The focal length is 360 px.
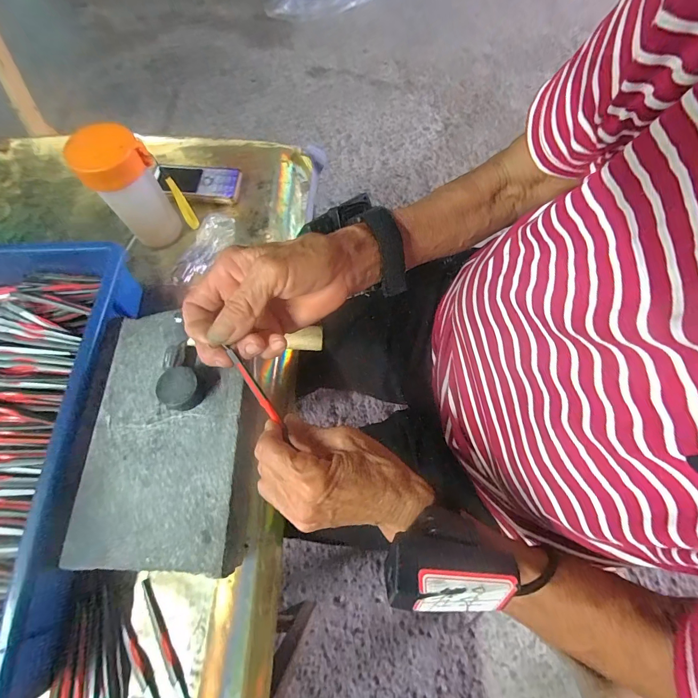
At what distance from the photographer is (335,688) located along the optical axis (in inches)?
27.69

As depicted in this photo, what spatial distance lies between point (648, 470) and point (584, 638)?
0.115m

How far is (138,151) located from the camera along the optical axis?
37.2 cm

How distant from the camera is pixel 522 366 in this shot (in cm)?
24.9

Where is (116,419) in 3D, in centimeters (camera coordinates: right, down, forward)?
(-21.5, 6.5, 33.1)

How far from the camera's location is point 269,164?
0.534 meters

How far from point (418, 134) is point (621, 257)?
138.0cm

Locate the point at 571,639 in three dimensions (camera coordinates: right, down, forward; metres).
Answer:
(0.136, 0.177, 0.218)

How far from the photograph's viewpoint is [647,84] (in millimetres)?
178

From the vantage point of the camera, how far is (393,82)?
58.02 inches

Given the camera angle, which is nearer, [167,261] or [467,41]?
[167,261]

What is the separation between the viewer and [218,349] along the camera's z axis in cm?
22.2

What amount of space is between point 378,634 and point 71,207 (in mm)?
944

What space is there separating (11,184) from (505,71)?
172.6cm

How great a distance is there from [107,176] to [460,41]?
185.0 cm

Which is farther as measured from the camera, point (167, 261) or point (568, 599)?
point (167, 261)

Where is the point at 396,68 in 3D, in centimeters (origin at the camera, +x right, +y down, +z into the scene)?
(19.9, -118.6, 151.1)

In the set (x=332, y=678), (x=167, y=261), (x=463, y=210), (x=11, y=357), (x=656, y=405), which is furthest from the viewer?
(x=332, y=678)

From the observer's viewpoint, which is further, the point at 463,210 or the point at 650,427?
the point at 463,210

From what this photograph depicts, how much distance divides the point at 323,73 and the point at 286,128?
0.338m

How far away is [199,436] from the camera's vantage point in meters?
0.323

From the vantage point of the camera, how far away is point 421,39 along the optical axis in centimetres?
158.4

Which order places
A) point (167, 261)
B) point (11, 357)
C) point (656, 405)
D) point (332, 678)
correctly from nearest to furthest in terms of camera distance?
1. point (656, 405)
2. point (11, 357)
3. point (167, 261)
4. point (332, 678)
